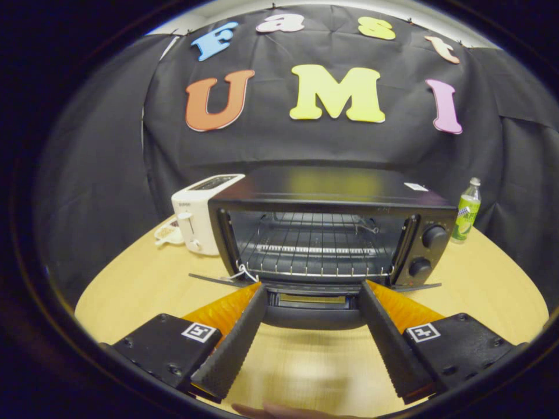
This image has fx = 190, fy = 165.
i need the depth for the toaster oven seen at (328, 233)
Give it in centimetres.
=> 38.2
i need the depth for point (241, 341)
Give it in centimetres.
=> 7.6
i need the depth for point (253, 275)
Give it in centimetres.
=> 29.0
